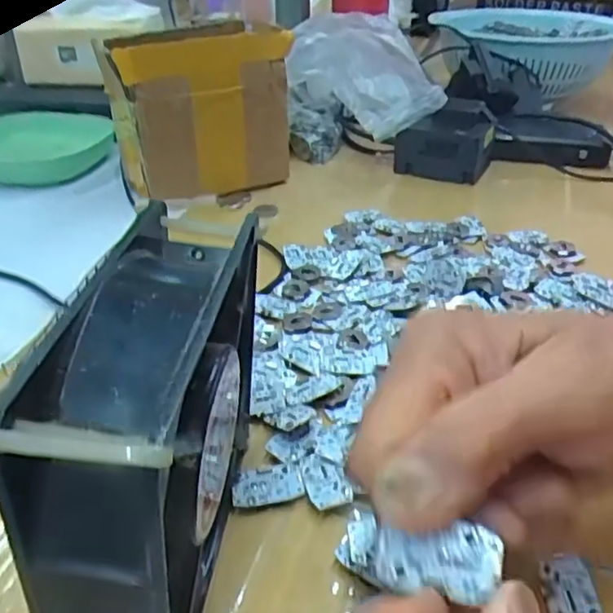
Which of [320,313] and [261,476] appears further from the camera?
[320,313]

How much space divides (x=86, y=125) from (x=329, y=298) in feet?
1.199

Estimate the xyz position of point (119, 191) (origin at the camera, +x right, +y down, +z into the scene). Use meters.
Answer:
(-0.165, -0.101, 0.541)

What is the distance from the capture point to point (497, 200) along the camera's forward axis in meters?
0.563

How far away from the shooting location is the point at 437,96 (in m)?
0.539

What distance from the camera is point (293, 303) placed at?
1.227ft

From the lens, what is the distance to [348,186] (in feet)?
1.915

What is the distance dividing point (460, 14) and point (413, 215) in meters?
0.368

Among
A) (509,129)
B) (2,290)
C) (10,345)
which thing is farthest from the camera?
(509,129)

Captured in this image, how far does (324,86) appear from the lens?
0.601m

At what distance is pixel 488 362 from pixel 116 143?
0.451 meters

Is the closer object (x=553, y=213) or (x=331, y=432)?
(x=331, y=432)

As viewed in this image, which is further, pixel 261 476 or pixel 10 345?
pixel 10 345

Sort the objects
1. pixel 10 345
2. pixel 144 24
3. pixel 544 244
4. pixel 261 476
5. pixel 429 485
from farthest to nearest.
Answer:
pixel 144 24 > pixel 544 244 > pixel 10 345 > pixel 261 476 > pixel 429 485

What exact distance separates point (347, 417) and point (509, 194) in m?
0.355

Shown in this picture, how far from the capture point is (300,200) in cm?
53.5

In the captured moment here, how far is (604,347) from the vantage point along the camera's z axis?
0.171m

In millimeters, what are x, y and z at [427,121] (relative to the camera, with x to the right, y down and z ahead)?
(106, -162, 538)

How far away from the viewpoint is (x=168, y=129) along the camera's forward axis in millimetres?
461

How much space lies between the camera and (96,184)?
538 mm

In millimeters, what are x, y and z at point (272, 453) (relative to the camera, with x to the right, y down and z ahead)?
(-15, 66, 275)

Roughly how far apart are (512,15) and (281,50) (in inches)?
18.54

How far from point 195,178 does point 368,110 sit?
0.185 meters
